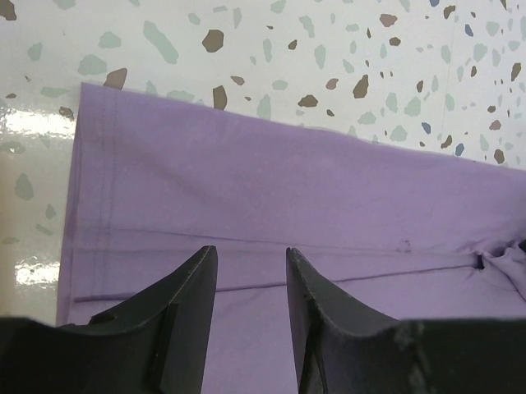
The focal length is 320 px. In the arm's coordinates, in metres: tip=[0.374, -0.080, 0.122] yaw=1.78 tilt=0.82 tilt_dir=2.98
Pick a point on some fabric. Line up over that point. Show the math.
Fabric: at (174, 176)
Where the gripper would land: (204, 217)
Error right in the image ≈ -0.022 m
Error up in the image ≈ 0.032 m
Image right, in the arm's axes = (cos(yaw), sin(yaw)) = (cos(1.78), sin(1.78)) = (-0.208, 0.978)
Image up, in the arm's axes = (-sin(yaw), cos(yaw)) = (-0.978, -0.208)
Move = error right * image right + error up * image up = -0.022 * (-0.208, 0.978) + 0.032 * (-0.978, -0.208) = (-0.027, -0.028) m
New position = tip + move = (0.374, -0.080) + (-0.027, -0.028) = (0.347, -0.108) m
Length of the move = sqrt((-0.027)^2 + (-0.028)^2) = 0.039 m
Lined up already (within 0.02 m)? 0.039 >= 0.02, so no
